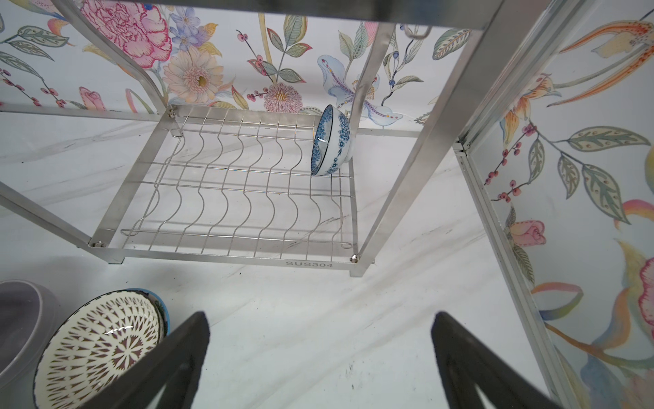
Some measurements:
> If the white lattice bowl located at [110, 333] were pushed to the right in the image, would it end up nearer the photo's centre?
yes
> Would taping a card over the left half of the image leave the white lattice bowl located at [110, 333] mostly uncovered?
no
